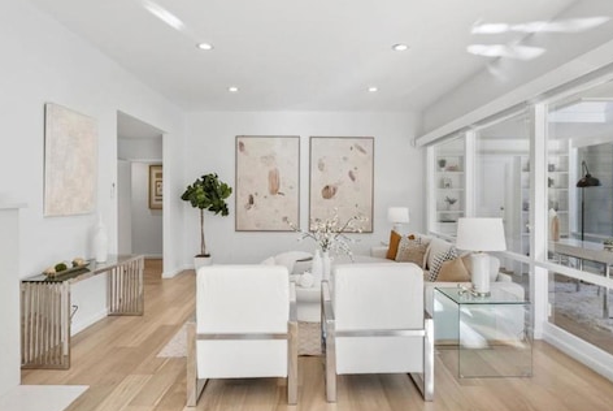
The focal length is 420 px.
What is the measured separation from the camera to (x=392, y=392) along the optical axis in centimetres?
273

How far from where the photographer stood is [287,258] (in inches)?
216

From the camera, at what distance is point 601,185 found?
303 centimetres

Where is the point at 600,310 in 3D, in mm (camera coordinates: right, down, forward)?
(2197, 780, 3108)

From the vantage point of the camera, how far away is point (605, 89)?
9.78 ft

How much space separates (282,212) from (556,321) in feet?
14.4

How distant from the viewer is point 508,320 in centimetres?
372

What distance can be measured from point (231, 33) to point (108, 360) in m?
2.89

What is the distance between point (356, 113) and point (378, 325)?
199 inches

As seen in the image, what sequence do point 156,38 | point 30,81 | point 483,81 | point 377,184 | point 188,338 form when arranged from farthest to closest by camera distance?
point 377,184, point 483,81, point 156,38, point 30,81, point 188,338

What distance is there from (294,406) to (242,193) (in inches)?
192

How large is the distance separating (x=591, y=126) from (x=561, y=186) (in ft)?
1.85

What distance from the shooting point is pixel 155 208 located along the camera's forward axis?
8.46 metres

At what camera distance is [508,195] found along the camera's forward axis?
443 cm

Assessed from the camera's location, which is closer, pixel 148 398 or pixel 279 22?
pixel 148 398

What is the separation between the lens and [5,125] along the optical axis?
2.96m

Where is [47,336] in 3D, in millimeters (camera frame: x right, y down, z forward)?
(-1925, 970, 3108)

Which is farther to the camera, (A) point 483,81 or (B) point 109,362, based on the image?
(A) point 483,81

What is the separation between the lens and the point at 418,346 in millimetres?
2642

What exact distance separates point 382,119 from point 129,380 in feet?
18.4

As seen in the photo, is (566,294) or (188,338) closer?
(188,338)

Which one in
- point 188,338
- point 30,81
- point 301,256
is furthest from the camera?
point 301,256

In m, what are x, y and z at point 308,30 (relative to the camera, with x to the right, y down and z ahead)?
(0.02, -1.51, 3.60)
